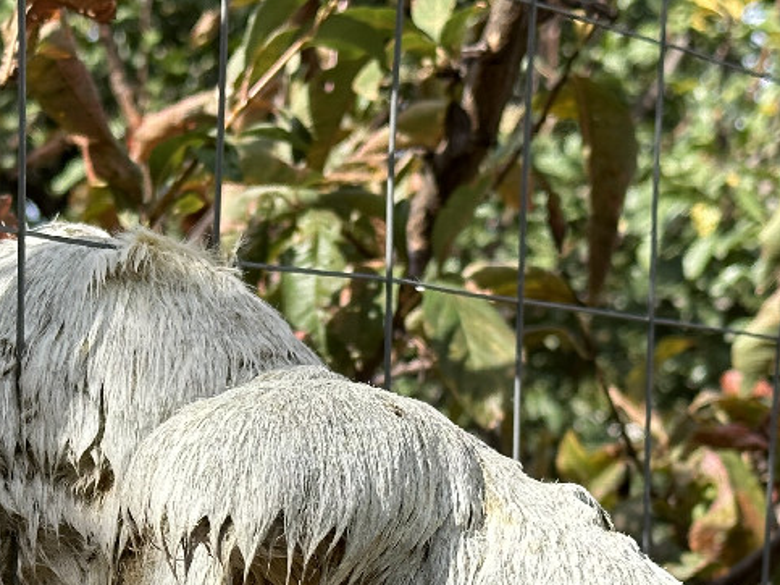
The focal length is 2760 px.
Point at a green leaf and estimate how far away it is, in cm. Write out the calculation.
Location: (604, 167)
Endpoints: (598, 298), (599, 78)
Span in the image = √((599 - 598)² + (298 - 78)²) = 220 px
Real span ≈ 6.7 cm
Depth = focal length · real span / span in the image = 2760 · 6.7 / 220 = 84.1 cm
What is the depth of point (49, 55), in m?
0.785
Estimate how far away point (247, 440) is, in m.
0.519
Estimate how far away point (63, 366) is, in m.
0.567
